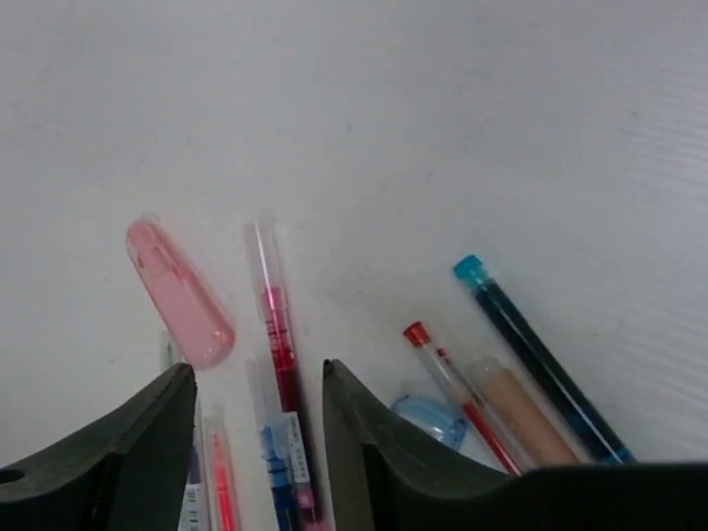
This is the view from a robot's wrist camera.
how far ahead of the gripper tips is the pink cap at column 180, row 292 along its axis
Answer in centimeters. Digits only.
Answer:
9.0
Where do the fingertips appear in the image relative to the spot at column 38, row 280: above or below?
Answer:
below
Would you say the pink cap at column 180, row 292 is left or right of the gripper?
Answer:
left
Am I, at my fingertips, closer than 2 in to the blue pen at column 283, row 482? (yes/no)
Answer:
no
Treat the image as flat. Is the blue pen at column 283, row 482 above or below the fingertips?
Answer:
below
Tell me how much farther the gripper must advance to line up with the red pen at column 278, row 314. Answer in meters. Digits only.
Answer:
0.065
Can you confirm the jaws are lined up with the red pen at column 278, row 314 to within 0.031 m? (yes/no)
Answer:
no
